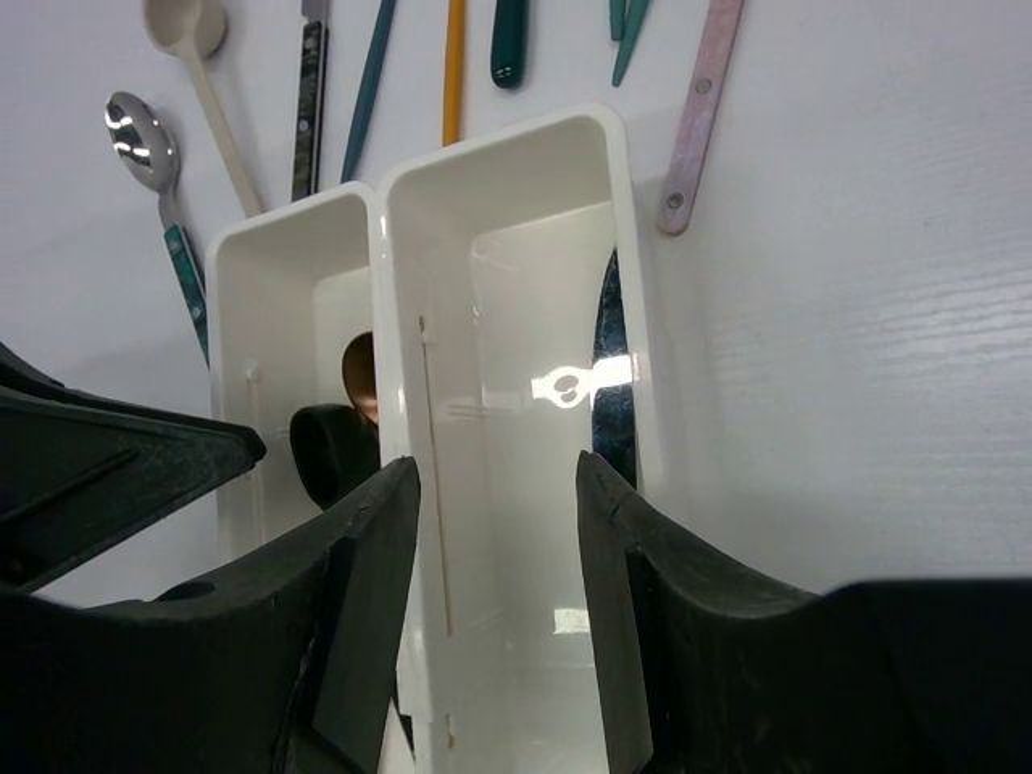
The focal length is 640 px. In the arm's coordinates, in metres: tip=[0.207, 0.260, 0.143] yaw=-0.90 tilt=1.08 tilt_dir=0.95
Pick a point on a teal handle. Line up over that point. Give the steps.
Teal handle: at (181, 253)
Going straight down, the gripper lands at: (645, 476)
Error right in the image: about -0.268 m
Error up in the image: about 0.132 m
Image right, in the arm's axes = (cos(yaw), sin(yaw)) = (cos(-0.90), sin(-0.90)) = (0.622, -0.783)
Image up, in the arm's axes = (-sin(yaw), cos(yaw)) = (0.783, 0.622)
Move = error right * image right + error up * image up = -0.268 * (0.622, -0.783) + 0.132 * (0.783, 0.622) = (-0.063, 0.292) m
Goal = tip + move = (0.207, 0.260) + (-0.063, 0.292) = (0.144, 0.552) m
Length of the move = sqrt((-0.063)^2 + 0.292^2) = 0.299 m
Lined up already (within 0.02 m)? 0.299 >= 0.02, so no
